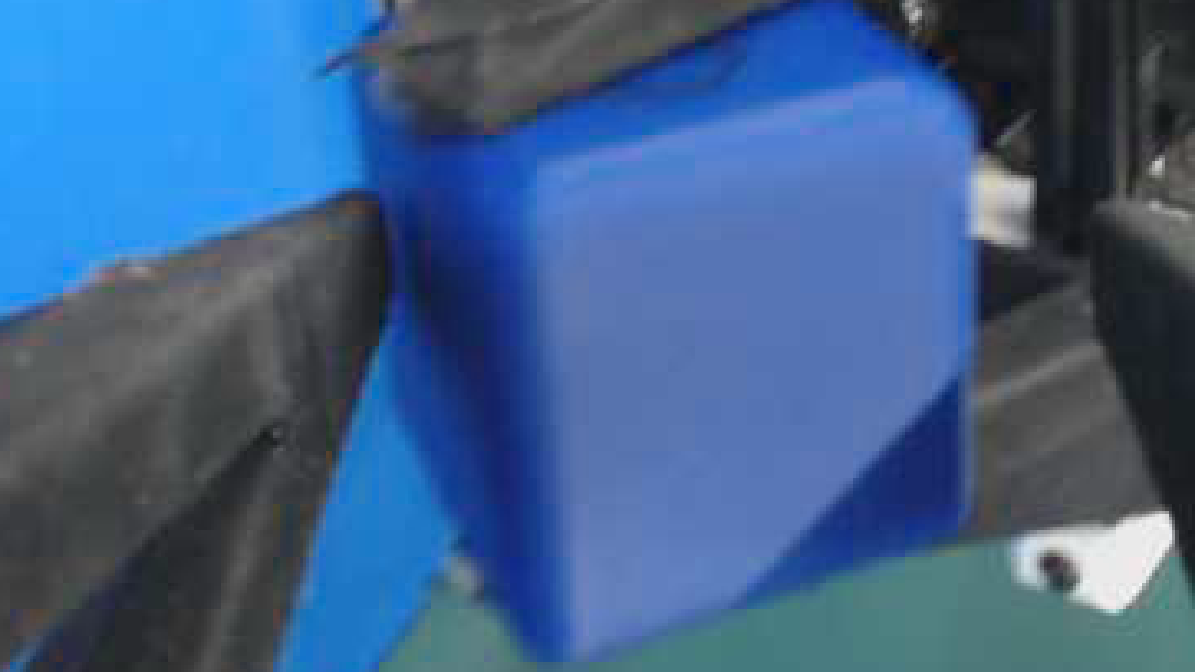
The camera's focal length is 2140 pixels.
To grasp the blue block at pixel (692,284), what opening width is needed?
4.0 centimeters

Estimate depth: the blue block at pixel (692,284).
14.8 centimeters

